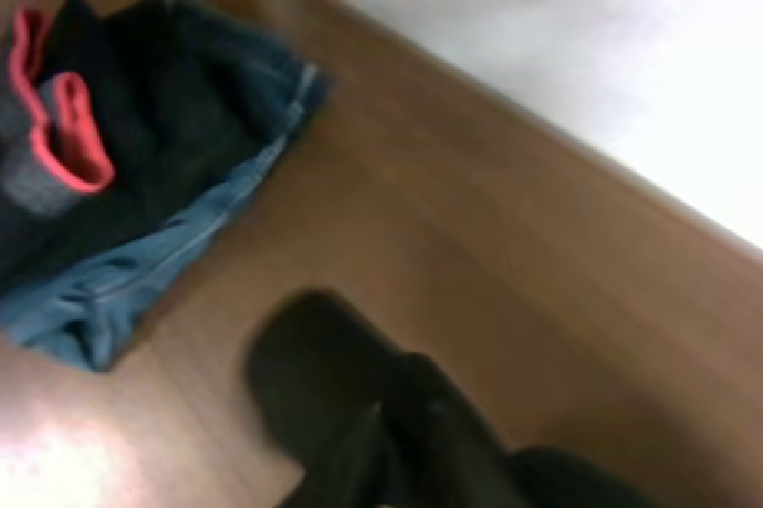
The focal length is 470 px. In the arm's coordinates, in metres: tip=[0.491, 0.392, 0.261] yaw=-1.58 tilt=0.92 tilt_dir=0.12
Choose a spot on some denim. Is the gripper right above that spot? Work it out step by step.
Denim: at (70, 314)
Going straight down, the gripper lands at: (465, 479)
Error right in the image ≈ -0.337 m
Error up in the image ≈ 0.129 m
Image right, in the arm's axes = (cos(yaw), sin(yaw)) = (cos(-1.58), sin(-1.58)) = (-0.009, -1.000)
Image up, in the arm's axes = (-sin(yaw), cos(yaw)) = (1.000, -0.009)
Move = error right · image right + error up · image up = -0.337 · (-0.009, -1.000) + 0.129 · (1.000, -0.009) = (0.132, 0.336) m
Goal = tip + move = (0.491, 0.392) + (0.132, 0.336) = (0.623, 0.728) m
Distance to move = √(0.132² + 0.336²) = 0.361 m
Lined up (within 0.02 m)? 0.361 ≥ 0.02, so no
